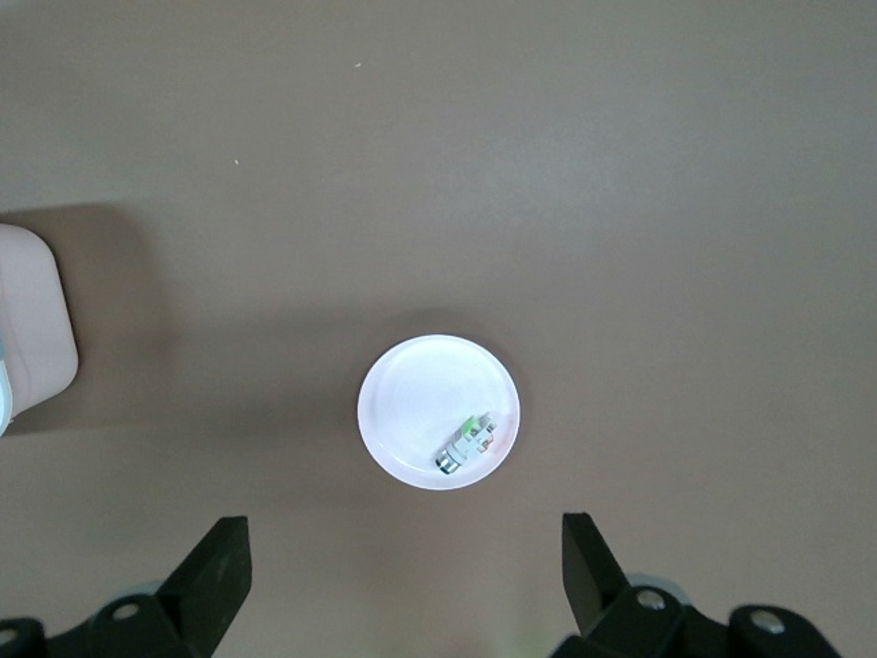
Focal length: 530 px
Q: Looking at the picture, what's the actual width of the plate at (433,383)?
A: About 18.5 cm
